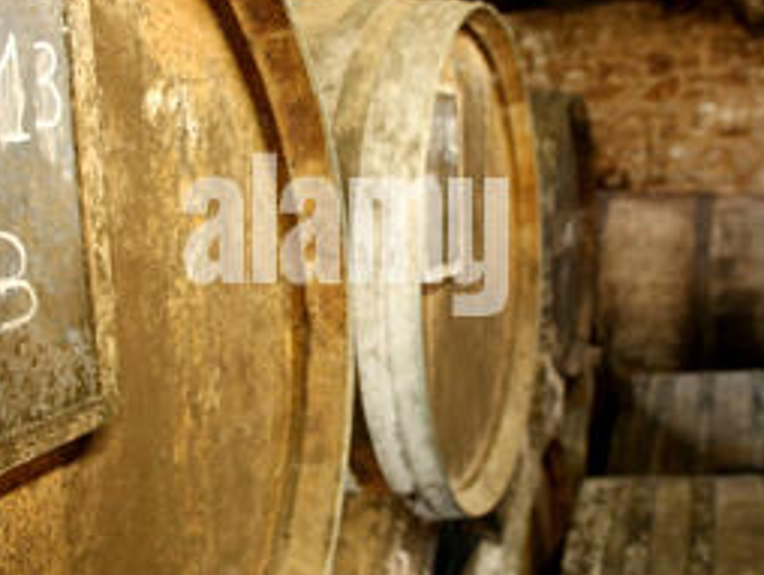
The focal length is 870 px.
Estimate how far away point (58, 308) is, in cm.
54.9
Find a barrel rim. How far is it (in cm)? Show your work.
Position in the image: (404, 302)
Endpoints: (434, 513), (464, 1)
Size in pixels = sqrt((464 - 434)**2 + (513 - 1)**2) = 513 px
Real size ~ 55.2 cm
Distance = focal length * real size / size in pixels = 870 * 55.2 / 513 = 93.6 cm
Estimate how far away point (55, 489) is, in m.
0.566
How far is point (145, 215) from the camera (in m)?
0.628
